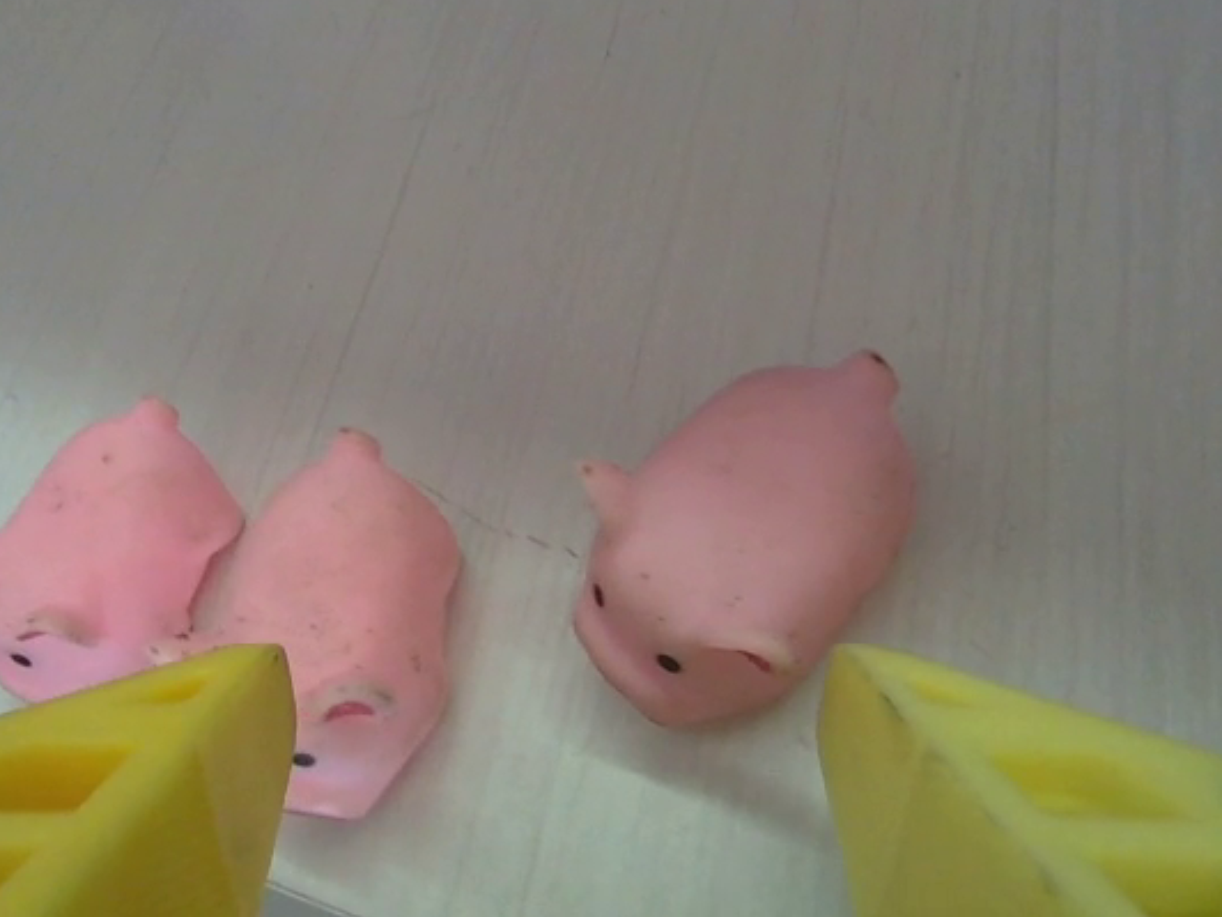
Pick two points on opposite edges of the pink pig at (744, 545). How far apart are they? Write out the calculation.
Real size ≈ 4.5 cm
Edges: (580, 635), (908, 456)
Size in the image = √((908 − 580)² + (635 − 456)²) = 374 px
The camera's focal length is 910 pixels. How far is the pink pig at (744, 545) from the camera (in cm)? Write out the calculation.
Depth = focal length × real size / size in the image = 910 × 4.5 / 374 = 10.9 cm
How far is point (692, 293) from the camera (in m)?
0.145
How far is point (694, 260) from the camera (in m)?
0.147
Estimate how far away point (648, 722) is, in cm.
11.8
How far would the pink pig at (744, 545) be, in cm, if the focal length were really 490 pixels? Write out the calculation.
Depth = focal length × real size / size in the image = 490 × 4.5 / 374 = 5.9 cm
